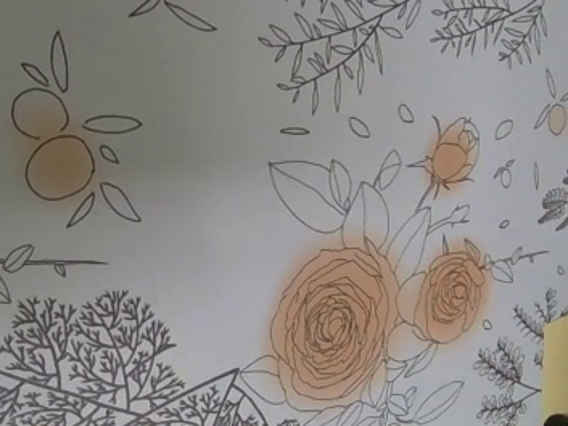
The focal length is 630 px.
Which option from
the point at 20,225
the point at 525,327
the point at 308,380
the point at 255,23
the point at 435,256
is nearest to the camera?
the point at 20,225

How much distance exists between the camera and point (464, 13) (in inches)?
6.56

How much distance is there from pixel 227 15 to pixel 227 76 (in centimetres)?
1.2

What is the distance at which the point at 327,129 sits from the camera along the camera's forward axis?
14.4 cm

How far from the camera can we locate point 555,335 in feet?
0.702

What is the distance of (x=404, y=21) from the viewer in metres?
0.154

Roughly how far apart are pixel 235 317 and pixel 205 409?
0.021 m

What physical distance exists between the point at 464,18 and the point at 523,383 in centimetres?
11.6

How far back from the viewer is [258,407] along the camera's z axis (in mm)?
143

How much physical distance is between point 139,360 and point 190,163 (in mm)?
41

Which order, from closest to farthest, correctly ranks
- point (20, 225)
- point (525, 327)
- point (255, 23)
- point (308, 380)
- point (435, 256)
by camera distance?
1. point (20, 225)
2. point (255, 23)
3. point (308, 380)
4. point (435, 256)
5. point (525, 327)

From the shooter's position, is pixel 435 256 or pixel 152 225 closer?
pixel 152 225

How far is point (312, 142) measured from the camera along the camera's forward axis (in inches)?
5.60

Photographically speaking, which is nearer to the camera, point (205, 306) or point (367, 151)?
point (205, 306)

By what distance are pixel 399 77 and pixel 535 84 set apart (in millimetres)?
55

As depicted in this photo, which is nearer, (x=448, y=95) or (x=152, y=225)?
(x=152, y=225)

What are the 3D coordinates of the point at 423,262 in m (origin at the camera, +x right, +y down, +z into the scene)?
(0.037, 0.013, 0.170)

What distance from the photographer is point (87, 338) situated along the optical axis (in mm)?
116

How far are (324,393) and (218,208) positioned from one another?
0.057 metres

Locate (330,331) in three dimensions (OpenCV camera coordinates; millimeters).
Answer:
(11, 29, 154)

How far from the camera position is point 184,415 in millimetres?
132

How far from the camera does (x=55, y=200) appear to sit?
0.109 meters

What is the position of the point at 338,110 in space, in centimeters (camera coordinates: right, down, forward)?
(1.2, -2.4, 14.6)
